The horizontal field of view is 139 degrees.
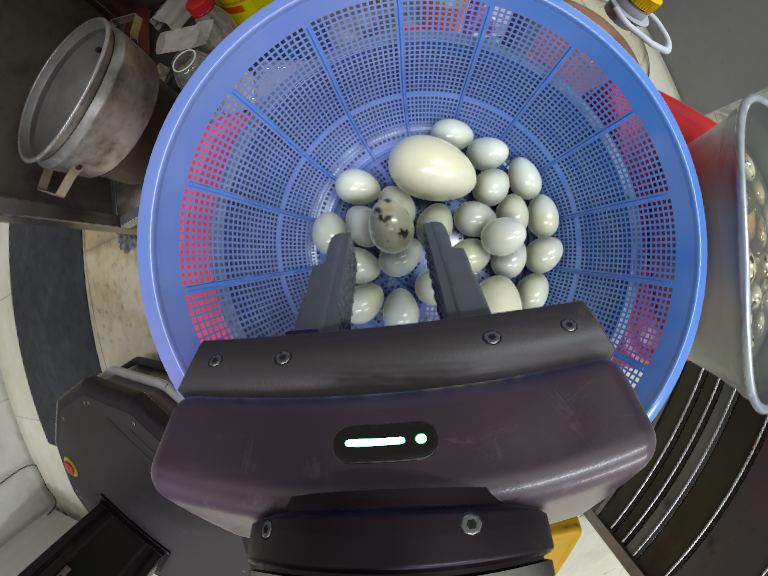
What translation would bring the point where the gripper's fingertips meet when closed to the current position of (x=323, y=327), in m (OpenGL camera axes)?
(-0.022, -0.035, 0.061)

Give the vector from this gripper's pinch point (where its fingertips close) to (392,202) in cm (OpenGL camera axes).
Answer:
(0.2, 2.4, -0.7)

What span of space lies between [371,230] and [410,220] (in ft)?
0.074

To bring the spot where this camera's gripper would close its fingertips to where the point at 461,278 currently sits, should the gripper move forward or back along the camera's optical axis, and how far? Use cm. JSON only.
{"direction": "back", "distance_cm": 5.0}

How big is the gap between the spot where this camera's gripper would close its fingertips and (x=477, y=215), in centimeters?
6.5

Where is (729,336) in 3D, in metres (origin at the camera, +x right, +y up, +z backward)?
(0.204, -0.029, -0.105)

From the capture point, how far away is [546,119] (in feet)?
0.547

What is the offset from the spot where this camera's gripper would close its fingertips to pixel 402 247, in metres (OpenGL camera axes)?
(0.008, 0.000, -0.014)

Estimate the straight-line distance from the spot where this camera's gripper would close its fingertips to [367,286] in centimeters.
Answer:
4.4

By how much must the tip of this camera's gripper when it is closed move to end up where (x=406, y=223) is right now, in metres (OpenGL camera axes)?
(0.010, 0.013, -0.008)

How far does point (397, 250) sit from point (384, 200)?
2.9 cm

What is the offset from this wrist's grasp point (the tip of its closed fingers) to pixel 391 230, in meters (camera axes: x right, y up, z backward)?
(0.001, 0.008, -0.006)

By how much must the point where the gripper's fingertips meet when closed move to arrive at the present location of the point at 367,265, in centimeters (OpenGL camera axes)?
(-1.3, -0.9, -3.0)

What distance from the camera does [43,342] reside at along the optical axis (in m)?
0.596

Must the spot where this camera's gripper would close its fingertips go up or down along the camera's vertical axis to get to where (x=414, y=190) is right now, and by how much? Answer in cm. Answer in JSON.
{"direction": "up", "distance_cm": 3.6}

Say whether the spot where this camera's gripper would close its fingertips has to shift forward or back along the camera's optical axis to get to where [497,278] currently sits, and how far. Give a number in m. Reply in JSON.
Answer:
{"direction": "forward", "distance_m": 0.028}

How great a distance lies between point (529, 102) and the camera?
0.163 m

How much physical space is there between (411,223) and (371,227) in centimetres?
2.2

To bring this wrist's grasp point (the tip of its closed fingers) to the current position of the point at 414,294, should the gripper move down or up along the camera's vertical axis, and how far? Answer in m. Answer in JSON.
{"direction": "down", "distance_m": 0.027}

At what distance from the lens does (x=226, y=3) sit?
1.045 feet
